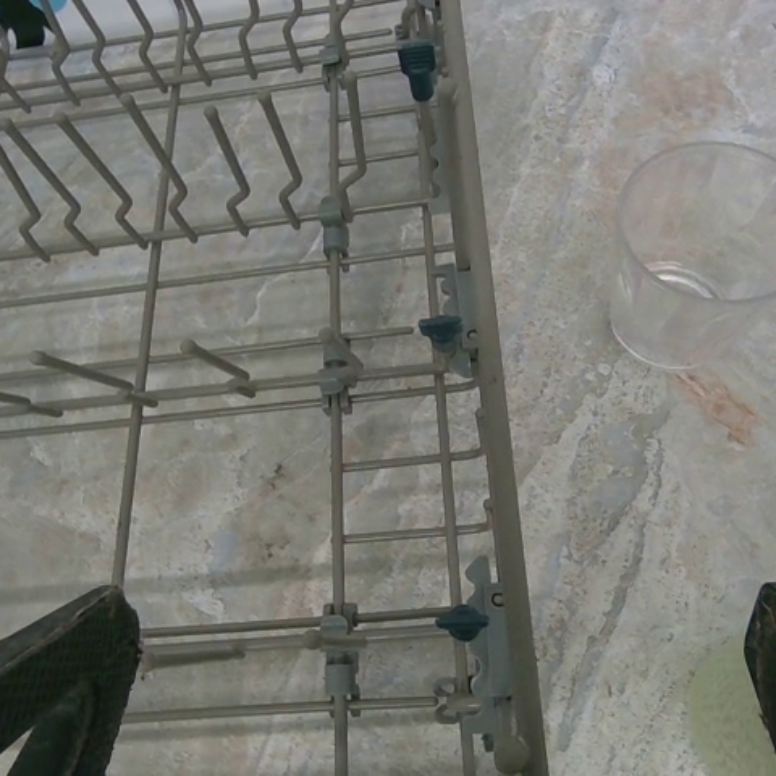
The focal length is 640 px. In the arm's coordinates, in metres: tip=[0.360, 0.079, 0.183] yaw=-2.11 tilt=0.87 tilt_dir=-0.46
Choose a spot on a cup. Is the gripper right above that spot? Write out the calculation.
Cup: at (720, 225)
Where the gripper would land: (463, 636)
Offset right in the image ≈ 0.117 m
Offset up in the image ≈ 0.177 m
Image right, in the arm's axes = (cos(yaw), sin(yaw)) = (cos(-2.11), sin(-2.11)) = (-0.513, -0.858)
Image up, in the arm's axes = (-sin(yaw), cos(yaw)) = (0.858, -0.513)
Move = offset right × image right + offset up × image up = 0.117 × (-0.513, -0.858) + 0.177 × (0.858, -0.513) = (0.092, -0.191) m
New position = tip + move = (0.360, 0.079) + (0.092, -0.191) = (0.452, -0.112) m
Length of the move = √(0.092² + (-0.191)²) = 0.212 m
Lined up (within 0.02 m)? 0.212 ≥ 0.02, so no
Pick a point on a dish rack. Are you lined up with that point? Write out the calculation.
Dish rack: at (299, 146)
Where the gripper would land: (463, 636)
Offset right in the image ≈ -0.095 m
Offset up in the image ≈ 0.272 m
Image right, in the arm's axes = (cos(yaw), sin(yaw)) = (cos(-2.11), sin(-2.11)) = (-0.513, -0.858)
Image up, in the arm's axes = (-sin(yaw), cos(yaw)) = (0.858, -0.513)
Move = offset right × image right + offset up × image up = -0.095 × (-0.513, -0.858) + 0.272 × (0.858, -0.513) = (0.282, -0.058) m
New position = tip + move = (0.360, 0.079) + (0.282, -0.058) = (0.642, 0.021) m
Length of the move = √(0.282² + (-0.058)²) = 0.288 m
Lined up (within 0.02 m)? 0.288 ≥ 0.02, so no
